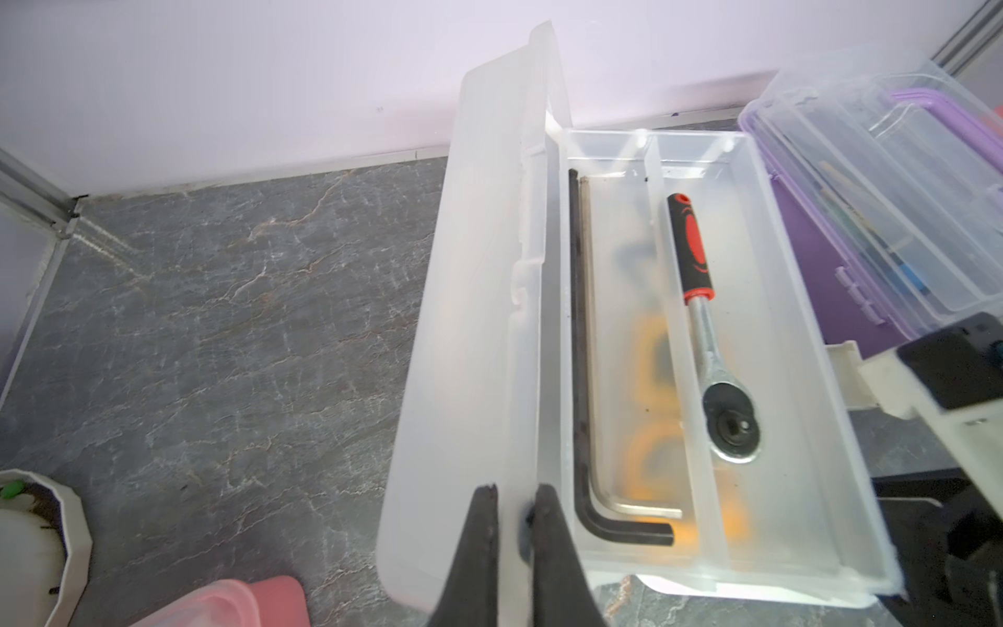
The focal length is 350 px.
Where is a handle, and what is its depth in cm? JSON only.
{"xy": [695, 273], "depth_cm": 17.0}
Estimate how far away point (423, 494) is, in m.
0.131
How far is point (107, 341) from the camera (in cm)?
33.8
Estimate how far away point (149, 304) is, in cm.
35.4
